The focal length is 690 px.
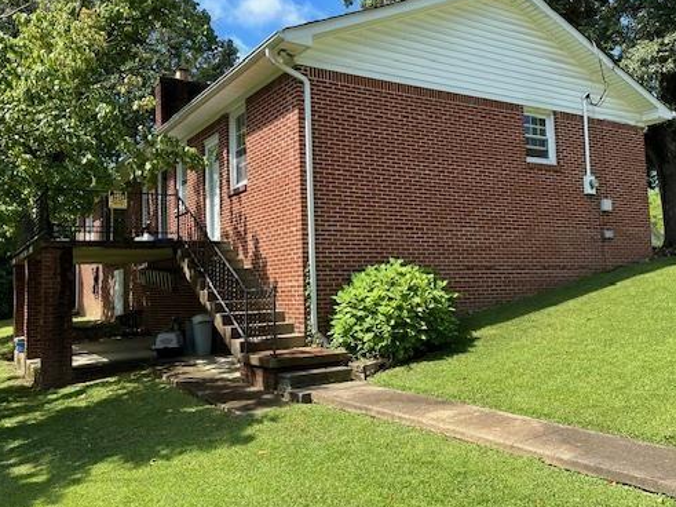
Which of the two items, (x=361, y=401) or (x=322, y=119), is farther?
(x=322, y=119)

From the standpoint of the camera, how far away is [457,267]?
39.2ft

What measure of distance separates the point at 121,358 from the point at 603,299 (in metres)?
9.12

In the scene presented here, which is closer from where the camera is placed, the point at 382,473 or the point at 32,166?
the point at 382,473

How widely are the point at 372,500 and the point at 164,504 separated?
4.94 ft

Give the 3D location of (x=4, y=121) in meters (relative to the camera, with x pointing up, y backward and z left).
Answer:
(1.73, -9.01, 4.39)

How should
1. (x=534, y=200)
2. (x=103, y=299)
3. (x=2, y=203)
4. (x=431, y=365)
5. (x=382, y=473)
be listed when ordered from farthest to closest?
(x=103, y=299)
(x=534, y=200)
(x=2, y=203)
(x=431, y=365)
(x=382, y=473)

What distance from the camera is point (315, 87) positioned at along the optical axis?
10647 mm

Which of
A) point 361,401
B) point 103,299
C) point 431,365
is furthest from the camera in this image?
point 103,299

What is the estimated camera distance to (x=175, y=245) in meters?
12.3

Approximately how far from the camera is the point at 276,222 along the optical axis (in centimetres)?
1113

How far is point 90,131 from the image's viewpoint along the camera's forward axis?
31.5ft

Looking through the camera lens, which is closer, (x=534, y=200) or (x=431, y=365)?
(x=431, y=365)

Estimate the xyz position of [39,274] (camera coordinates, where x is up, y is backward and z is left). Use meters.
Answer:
(-0.40, -13.02, 5.64)

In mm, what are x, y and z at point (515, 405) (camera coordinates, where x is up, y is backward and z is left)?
(-1505, -6896, -1760)

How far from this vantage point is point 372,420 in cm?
689

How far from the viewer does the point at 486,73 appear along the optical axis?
41.2 feet

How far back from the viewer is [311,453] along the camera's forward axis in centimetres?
592

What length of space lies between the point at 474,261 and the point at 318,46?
4573mm

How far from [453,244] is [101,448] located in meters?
6.95

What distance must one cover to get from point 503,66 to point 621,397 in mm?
7893

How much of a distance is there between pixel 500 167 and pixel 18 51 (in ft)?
26.8

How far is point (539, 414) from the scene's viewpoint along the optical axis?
656 cm
